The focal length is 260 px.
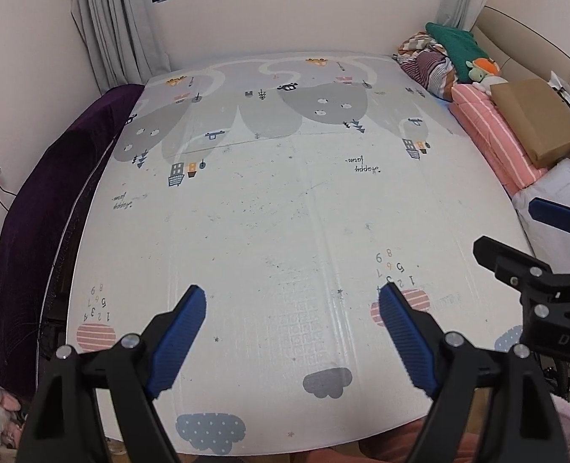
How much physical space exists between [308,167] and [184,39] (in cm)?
117.2

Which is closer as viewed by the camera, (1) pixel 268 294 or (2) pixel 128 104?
(1) pixel 268 294

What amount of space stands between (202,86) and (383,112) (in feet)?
2.777

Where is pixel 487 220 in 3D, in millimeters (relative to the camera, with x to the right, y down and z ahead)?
(657, -26, 661)

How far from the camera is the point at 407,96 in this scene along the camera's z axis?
3.329 feet

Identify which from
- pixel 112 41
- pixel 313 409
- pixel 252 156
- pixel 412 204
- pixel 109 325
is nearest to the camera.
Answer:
pixel 313 409

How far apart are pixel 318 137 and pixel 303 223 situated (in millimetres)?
346

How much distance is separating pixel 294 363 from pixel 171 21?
1663 mm

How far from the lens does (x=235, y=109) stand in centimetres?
94.6

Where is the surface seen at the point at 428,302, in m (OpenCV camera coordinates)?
(0.350, 0.179, 0.553)

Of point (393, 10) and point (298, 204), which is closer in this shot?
point (298, 204)

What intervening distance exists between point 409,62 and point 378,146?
812mm

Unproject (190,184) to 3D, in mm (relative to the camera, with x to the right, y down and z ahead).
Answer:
(-289, -140, 747)

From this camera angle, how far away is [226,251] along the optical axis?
2.094 ft

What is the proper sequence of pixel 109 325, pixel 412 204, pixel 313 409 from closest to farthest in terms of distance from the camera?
pixel 313 409
pixel 109 325
pixel 412 204

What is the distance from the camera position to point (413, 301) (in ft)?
1.834

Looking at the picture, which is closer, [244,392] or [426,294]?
[244,392]

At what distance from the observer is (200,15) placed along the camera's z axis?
1007 millimetres

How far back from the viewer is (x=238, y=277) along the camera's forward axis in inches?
23.72

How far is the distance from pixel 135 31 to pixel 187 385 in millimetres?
1577

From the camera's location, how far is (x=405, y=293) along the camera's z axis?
57.1 centimetres

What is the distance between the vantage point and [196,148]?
82.7 centimetres

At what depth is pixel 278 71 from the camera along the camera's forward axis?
112.6 centimetres
